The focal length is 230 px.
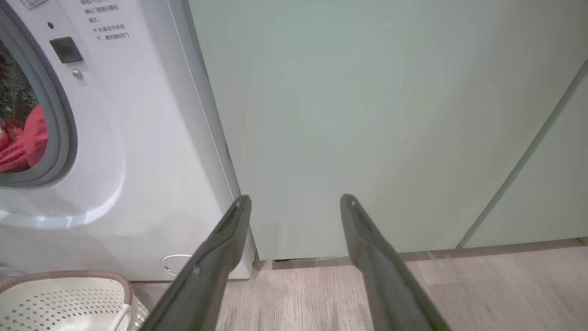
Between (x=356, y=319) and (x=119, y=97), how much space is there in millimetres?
555

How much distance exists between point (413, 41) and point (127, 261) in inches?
23.80

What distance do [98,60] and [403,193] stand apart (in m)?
0.424

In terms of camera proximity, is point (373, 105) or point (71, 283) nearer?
point (373, 105)

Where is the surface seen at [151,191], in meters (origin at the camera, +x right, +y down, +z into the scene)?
(-0.208, 0.010, 0.324)

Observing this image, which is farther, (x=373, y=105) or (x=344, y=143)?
(x=344, y=143)

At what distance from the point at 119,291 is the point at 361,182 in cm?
49.9

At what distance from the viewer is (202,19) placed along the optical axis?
0.664 ft

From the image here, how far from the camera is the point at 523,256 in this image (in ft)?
1.842

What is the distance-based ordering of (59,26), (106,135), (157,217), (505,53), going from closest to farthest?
(59,26) → (505,53) → (106,135) → (157,217)

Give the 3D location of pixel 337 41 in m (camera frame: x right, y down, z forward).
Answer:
(0.043, -0.142, 0.219)

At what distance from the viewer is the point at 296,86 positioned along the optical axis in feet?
0.809

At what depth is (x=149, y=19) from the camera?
0.632 feet

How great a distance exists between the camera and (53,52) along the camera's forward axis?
21.7 cm

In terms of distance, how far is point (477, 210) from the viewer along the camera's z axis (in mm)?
406

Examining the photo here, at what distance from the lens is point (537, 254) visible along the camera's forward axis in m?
0.561

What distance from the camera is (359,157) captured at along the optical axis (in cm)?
31.5

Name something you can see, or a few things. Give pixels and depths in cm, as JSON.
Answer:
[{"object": "green cabinet", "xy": [367, 115], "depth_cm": 27.3}]
